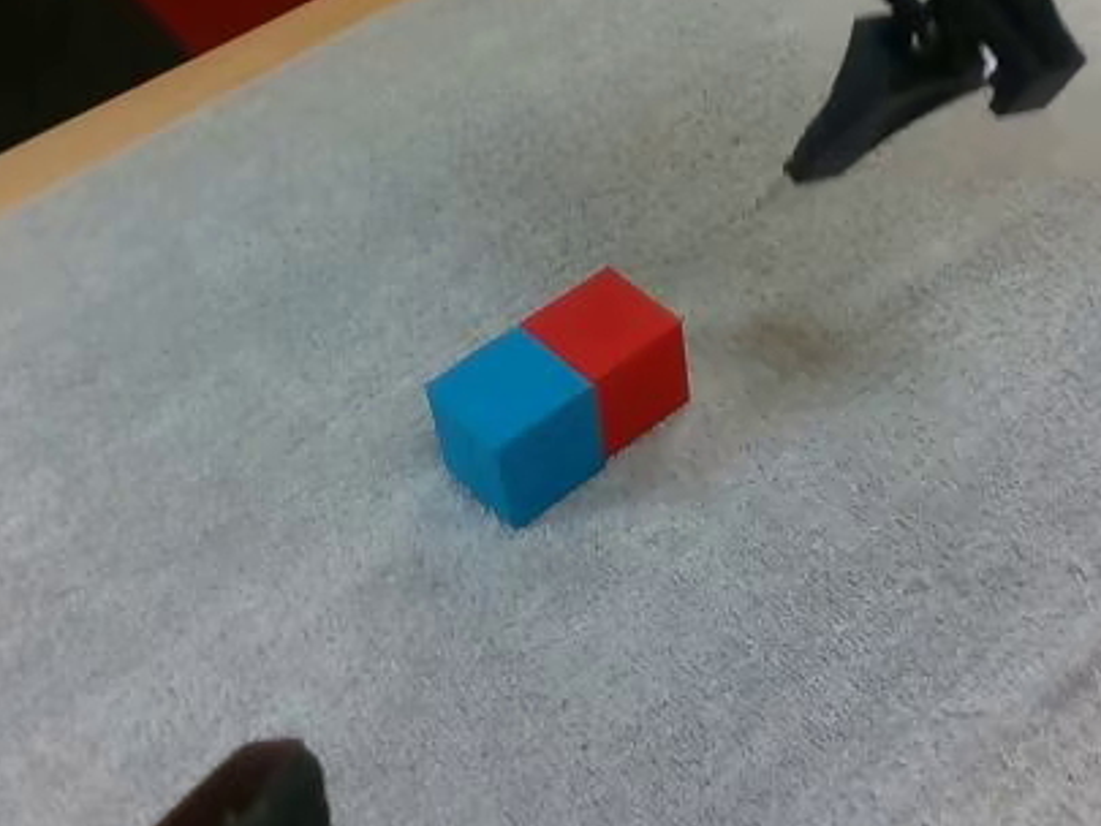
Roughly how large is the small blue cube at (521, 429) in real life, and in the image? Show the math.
True size ≈ 5.2 cm
Opposite edges: (468, 357), (567, 490)
Apparent size = √((567 - 468)² + (490 - 357)²) = 166 px
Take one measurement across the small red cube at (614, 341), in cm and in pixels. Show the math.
True size ≈ 5.1 cm
Opposite edges: (578, 285), (664, 417)
Apparent size = √((664 - 578)² + (417 - 285)²) = 158 px
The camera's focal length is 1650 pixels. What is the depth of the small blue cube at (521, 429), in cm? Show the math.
Distance = focal length · true size / apparent size = 1650 · 5.2 / 166 = 51.7 cm
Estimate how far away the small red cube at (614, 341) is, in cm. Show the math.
Distance = focal length · true size / apparent size = 1650 · 5.1 / 158 = 53.3 cm
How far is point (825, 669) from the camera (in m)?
0.467
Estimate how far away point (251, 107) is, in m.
0.687
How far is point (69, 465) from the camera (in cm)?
55.3
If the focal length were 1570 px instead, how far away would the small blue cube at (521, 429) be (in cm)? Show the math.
Distance = focal length · true size / apparent size = 1570 · 5.2 / 166 = 49.2 cm
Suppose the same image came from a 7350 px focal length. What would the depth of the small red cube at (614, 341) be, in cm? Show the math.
Distance = focal length · true size / apparent size = 7350 · 5.1 / 158 = 237.2 cm
